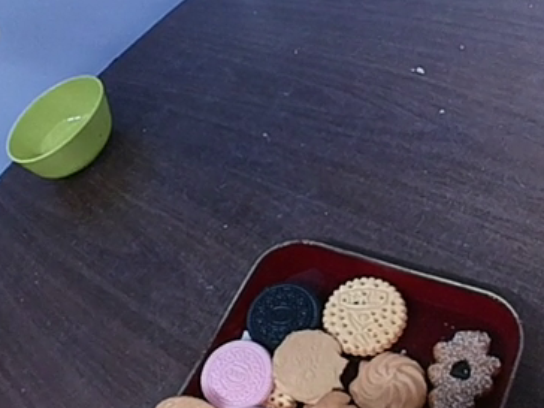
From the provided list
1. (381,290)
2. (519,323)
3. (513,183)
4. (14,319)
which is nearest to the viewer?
(519,323)

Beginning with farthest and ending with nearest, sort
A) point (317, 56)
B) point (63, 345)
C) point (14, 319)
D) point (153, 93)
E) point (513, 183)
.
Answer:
point (153, 93) > point (317, 56) > point (14, 319) > point (63, 345) > point (513, 183)

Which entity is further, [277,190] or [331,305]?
[277,190]

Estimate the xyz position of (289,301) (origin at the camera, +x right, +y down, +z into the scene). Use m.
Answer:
(0.010, 0.058, 0.299)

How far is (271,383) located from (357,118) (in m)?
0.222

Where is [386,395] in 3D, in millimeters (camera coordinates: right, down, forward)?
(57, 99, 245)

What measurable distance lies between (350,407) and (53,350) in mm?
233

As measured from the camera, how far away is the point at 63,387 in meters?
0.328

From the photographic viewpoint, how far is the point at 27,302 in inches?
15.30

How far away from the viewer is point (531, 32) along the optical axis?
0.397 m

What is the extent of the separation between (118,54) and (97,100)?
0.783 ft

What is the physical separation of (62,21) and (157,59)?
5.73 inches

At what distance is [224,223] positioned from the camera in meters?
0.373

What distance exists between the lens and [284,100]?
1.430 ft

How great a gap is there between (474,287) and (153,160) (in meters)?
0.295

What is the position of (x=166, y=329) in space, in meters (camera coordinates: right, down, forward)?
(-0.072, 0.085, 0.333)

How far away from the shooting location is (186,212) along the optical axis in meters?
0.391

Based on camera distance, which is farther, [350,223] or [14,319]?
[14,319]

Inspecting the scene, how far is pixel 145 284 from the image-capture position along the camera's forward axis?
0.361 m

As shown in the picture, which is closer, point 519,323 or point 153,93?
point 519,323

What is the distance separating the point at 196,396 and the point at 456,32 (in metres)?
0.373

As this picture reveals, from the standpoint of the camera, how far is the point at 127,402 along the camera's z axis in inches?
12.08

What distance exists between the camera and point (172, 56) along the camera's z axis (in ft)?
1.787
